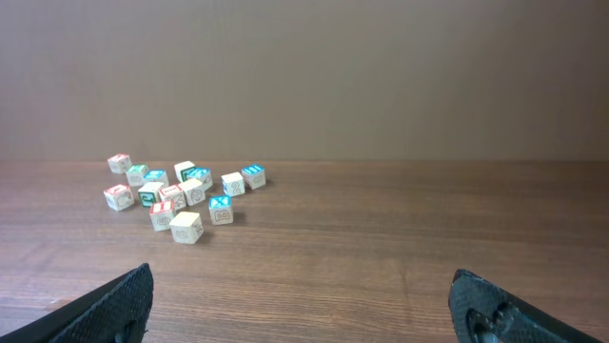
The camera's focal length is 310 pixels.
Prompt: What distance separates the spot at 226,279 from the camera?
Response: 14in.

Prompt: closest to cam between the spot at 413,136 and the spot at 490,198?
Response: The spot at 490,198.

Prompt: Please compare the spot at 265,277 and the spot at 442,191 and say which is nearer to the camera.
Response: The spot at 265,277.

